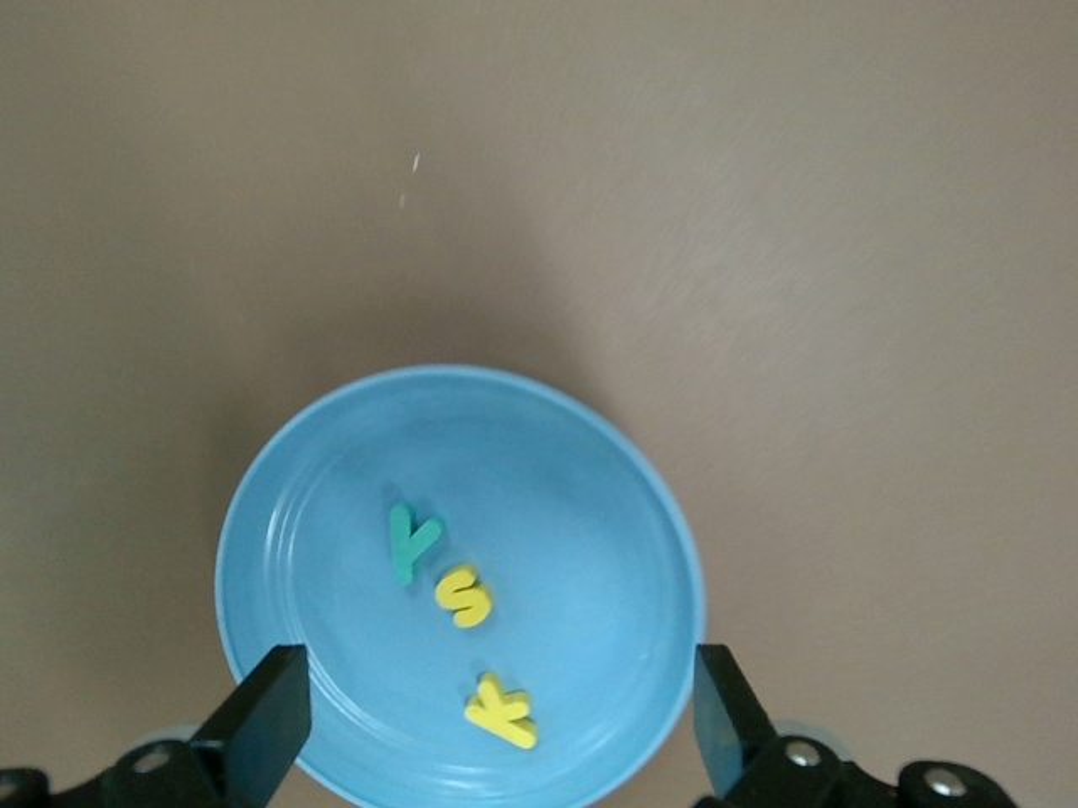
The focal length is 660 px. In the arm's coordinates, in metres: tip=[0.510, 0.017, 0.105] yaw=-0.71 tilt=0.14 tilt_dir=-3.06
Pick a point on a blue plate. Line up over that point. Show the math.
Blue plate: at (548, 500)
Going straight down, the gripper lands at: (547, 507)
Error right in the picture: about 0.001 m
Error up in the picture: about 0.003 m
Picture right, in the arm's axes = (cos(yaw), sin(yaw)) = (cos(-0.71), sin(-0.71)) = (0.758, -0.652)
Picture up, in the arm's axes = (-sin(yaw), cos(yaw)) = (0.652, 0.758)
Move = error right * picture right + error up * picture up = 0.001 * (0.758, -0.652) + 0.003 * (0.652, 0.758) = (0.003, 0.002) m
Goal = tip + move = (0.510, 0.017) + (0.003, 0.002) = (0.513, 0.019) m
Distance to move = sqrt(0.003^2 + 0.002^2) = 0.004 m
Already lined up (within 0.02 m)? 0.004 < 0.02, so yes
